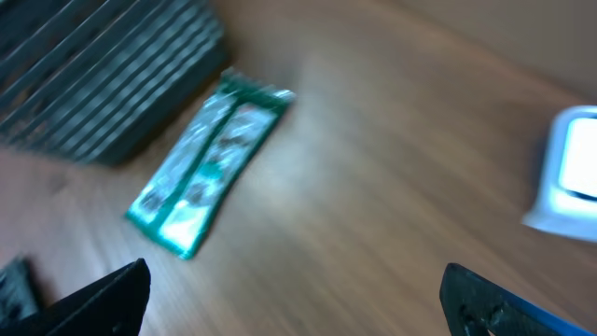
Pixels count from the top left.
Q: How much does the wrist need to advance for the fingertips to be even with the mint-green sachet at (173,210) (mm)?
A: 310 millimeters
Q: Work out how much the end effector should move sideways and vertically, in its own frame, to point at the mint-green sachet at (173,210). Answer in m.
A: 0.185 meters to the left, 0.175 meters down
